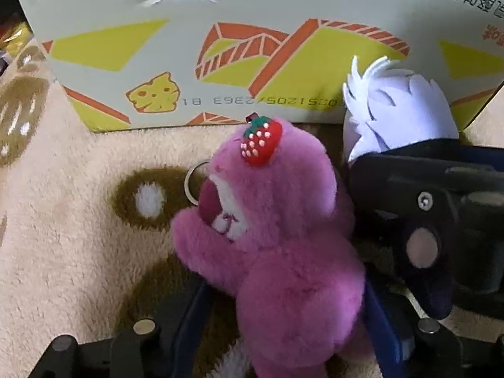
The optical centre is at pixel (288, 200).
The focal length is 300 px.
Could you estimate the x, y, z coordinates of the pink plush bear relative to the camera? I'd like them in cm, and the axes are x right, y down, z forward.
[0.0, 2.3, 9.2]
